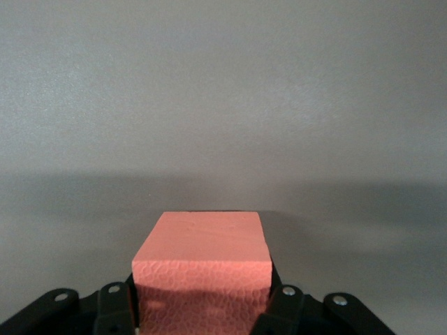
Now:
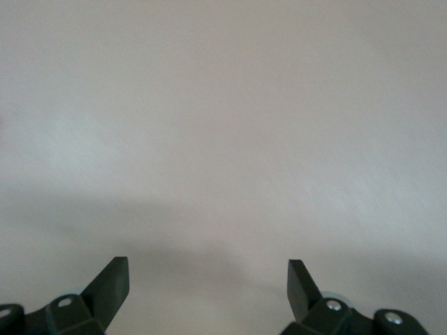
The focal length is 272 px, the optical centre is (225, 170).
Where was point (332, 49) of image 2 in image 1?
out of view
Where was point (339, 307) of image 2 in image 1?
on the gripper
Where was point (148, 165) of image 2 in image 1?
out of view
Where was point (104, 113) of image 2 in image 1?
out of view
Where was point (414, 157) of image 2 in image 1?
out of view
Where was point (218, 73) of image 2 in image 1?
out of view
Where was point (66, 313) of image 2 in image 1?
on the gripper
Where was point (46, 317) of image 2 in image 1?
on the gripper
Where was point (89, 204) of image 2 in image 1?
out of view
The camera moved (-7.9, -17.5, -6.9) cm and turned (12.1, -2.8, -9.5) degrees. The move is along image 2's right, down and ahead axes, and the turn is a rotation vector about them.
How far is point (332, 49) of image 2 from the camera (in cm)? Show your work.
Same point in image 1: out of view, so can't triangulate
Estimated depth ≈ 29.4 cm
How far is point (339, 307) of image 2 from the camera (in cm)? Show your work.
Same point in image 1: it moves with the camera, so can't triangulate
Estimated depth ≈ 10.2 cm
